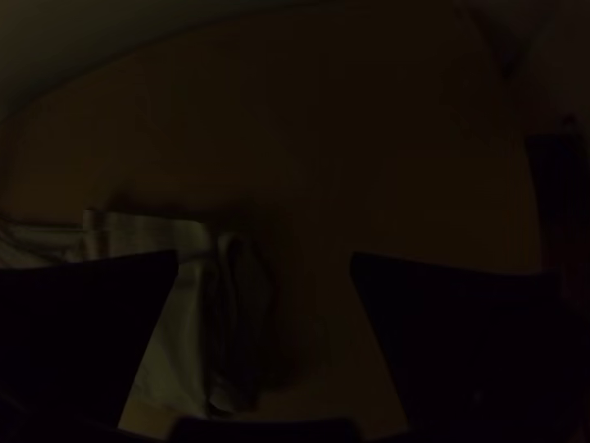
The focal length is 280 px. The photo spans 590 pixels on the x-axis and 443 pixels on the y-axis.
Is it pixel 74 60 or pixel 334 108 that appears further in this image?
pixel 74 60

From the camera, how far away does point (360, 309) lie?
0.758 feet

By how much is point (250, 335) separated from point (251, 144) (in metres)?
0.174

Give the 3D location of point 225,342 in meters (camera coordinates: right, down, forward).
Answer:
(-0.057, 0.106, 0.223)

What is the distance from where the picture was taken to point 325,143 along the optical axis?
244 millimetres

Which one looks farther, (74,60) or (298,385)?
(74,60)

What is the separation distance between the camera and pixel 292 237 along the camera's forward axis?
24.2cm

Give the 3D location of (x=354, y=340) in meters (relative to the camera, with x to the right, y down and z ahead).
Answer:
(0.054, 0.106, 0.230)

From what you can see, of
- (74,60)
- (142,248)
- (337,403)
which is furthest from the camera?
(74,60)

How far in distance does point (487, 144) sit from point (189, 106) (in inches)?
12.20

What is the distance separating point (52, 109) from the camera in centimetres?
30.0

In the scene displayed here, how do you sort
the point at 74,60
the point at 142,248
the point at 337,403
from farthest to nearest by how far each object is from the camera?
the point at 74,60 > the point at 142,248 > the point at 337,403

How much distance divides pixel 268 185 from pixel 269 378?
18.1cm

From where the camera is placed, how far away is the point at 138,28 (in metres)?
0.268

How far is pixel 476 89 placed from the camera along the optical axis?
228 mm

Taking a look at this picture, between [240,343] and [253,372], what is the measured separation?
33 mm

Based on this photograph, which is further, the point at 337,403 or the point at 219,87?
the point at 219,87

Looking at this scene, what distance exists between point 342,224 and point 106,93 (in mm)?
336

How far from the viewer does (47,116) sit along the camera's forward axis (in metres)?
0.300

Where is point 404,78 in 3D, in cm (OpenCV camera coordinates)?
(11.3, -13.7, 23.9)

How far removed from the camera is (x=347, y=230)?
237 millimetres

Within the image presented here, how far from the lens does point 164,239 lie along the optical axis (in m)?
0.252

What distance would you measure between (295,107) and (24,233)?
1.407ft
